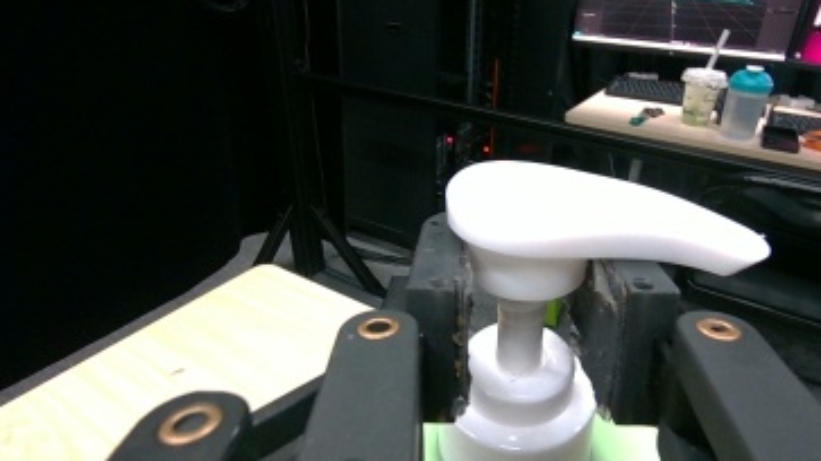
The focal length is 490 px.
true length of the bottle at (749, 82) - 6.3 inches
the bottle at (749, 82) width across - 3.2 inches
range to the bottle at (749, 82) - 42.1 inches
